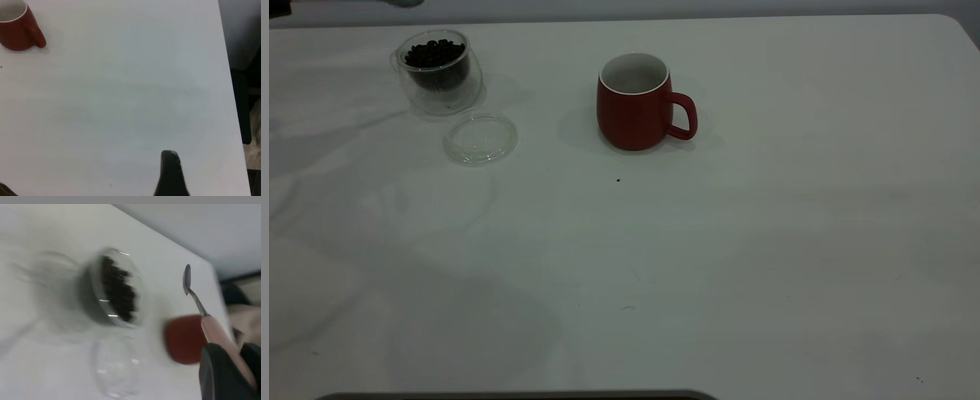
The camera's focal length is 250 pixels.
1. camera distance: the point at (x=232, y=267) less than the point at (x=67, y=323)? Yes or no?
No.
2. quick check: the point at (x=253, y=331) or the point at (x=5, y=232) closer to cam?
The point at (x=5, y=232).
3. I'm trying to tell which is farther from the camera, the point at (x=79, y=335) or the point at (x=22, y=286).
The point at (x=79, y=335).
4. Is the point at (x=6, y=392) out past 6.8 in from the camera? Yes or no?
Yes.
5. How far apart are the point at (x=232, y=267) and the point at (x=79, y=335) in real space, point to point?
36.9 in.
